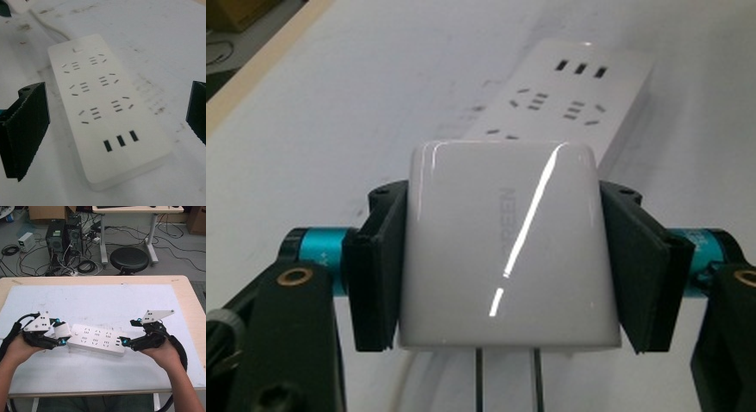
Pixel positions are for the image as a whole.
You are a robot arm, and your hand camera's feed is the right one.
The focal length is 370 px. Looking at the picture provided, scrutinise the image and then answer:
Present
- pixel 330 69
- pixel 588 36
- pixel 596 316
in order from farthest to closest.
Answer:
pixel 330 69, pixel 588 36, pixel 596 316

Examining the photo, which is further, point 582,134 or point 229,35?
point 229,35

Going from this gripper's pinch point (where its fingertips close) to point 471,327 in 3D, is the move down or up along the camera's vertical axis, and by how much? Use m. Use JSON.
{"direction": "down", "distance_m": 0.020}

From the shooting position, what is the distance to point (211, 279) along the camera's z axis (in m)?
0.25

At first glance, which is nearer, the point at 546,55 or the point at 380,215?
the point at 380,215

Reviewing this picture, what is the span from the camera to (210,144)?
0.35 metres

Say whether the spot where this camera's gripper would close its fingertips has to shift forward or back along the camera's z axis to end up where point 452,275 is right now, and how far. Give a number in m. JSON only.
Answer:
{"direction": "back", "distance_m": 0.025}

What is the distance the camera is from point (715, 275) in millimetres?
71

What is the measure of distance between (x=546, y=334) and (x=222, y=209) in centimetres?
30.4

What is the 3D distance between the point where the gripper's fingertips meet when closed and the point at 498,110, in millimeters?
156

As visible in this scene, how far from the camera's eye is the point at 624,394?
0.17 m

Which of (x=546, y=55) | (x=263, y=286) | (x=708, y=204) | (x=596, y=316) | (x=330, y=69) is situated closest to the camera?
(x=263, y=286)

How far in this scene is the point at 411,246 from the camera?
92mm

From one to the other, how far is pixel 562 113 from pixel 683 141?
0.269ft

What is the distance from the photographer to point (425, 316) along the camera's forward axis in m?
0.09

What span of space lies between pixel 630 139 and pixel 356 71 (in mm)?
271

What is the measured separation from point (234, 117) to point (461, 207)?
0.38 m

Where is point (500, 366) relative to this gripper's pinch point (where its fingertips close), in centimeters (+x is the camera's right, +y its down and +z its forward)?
(0.4, 7.2, 7.1)

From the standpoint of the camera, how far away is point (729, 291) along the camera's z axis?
0.07 meters

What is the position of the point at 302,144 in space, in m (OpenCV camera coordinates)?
(-0.155, -0.053, 0.318)

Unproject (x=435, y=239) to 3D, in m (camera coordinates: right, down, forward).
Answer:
(-0.011, 0.008, 0.092)

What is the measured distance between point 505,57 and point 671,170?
180 mm

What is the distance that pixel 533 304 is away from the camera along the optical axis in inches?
3.43

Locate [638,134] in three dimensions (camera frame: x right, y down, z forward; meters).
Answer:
(0.106, -0.048, 0.256)

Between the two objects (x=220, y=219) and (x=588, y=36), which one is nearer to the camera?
(x=220, y=219)

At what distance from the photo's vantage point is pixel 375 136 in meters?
0.31

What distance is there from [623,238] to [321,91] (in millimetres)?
354
